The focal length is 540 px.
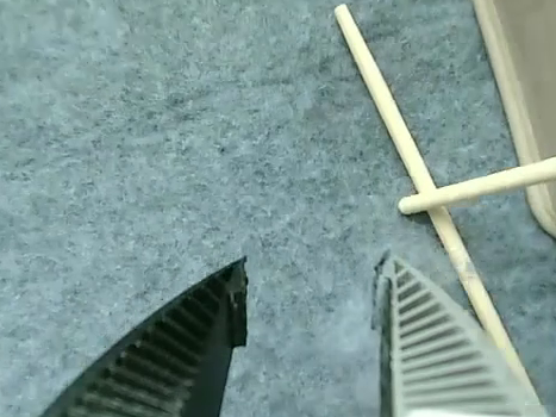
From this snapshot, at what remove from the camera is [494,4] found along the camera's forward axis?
156mm

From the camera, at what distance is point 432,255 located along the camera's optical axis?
0.17 metres

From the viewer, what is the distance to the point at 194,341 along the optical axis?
0.11 m

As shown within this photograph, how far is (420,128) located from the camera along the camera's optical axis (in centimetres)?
16.9

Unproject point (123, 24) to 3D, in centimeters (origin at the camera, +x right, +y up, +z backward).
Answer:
(-5.0, 5.9, -17.1)

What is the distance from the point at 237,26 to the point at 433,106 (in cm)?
6.7

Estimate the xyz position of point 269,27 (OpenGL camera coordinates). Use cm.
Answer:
(-0.3, 5.7, -17.0)

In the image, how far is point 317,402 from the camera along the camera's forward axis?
173mm

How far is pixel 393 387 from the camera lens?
0.09 meters

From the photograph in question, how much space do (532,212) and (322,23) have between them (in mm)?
88

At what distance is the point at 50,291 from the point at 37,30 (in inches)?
3.31

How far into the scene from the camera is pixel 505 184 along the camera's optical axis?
0.417 ft

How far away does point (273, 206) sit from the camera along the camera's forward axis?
17.1 cm

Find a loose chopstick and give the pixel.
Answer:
[399,137]

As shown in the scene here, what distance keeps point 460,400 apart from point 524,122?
103mm
